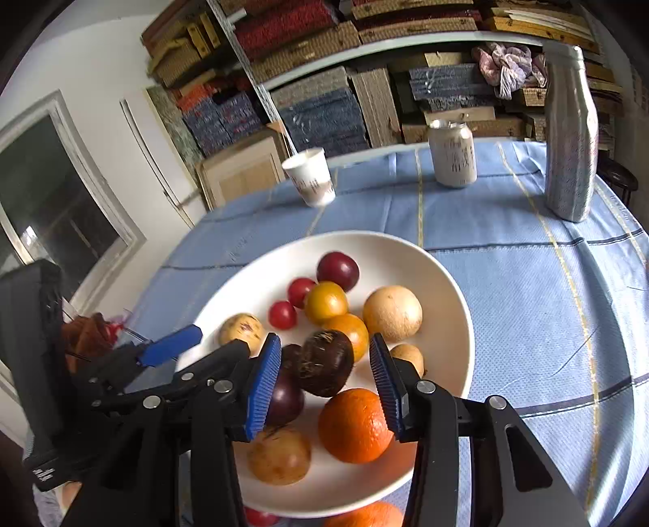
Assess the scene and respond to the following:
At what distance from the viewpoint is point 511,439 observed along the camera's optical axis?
4.7 centimetres

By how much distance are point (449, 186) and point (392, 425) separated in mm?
340

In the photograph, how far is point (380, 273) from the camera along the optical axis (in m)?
0.23

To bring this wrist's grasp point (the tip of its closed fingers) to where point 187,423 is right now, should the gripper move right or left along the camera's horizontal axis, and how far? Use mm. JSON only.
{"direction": "left", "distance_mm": 45}

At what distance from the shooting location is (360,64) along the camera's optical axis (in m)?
0.88

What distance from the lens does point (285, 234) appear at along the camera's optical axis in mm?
380

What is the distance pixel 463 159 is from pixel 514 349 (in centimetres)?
24.8

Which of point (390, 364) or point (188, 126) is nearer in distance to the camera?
point (390, 364)

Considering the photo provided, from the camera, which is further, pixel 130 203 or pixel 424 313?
pixel 130 203

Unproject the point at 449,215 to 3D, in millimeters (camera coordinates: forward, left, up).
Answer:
(271, -150, 74)

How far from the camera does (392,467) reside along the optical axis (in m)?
0.10

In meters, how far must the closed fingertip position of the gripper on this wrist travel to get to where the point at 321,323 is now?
0.07

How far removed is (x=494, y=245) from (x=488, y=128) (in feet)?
3.45

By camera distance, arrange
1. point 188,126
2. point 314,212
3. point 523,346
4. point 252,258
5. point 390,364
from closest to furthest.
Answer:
1. point 390,364
2. point 523,346
3. point 252,258
4. point 314,212
5. point 188,126

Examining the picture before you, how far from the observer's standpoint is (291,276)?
272 mm

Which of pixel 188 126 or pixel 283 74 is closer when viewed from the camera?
pixel 283 74

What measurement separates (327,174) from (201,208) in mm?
1373

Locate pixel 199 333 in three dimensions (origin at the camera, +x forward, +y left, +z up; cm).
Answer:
(18.7, 10.7, -4.8)

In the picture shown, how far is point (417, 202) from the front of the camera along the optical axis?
311 millimetres

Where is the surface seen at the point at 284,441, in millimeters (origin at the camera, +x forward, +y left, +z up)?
(122, 25, -97)

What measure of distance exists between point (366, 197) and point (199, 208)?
1.42m

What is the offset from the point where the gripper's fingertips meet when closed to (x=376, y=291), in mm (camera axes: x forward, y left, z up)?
(55, -36, 25)

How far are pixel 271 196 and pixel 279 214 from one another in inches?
3.77

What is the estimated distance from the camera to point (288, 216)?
0.42m

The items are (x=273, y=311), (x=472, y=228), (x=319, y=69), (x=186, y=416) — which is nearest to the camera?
(x=186, y=416)

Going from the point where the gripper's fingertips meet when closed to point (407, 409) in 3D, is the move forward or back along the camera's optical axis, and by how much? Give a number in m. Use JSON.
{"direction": "back", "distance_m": 0.061}

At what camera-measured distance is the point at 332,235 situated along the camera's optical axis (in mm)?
262
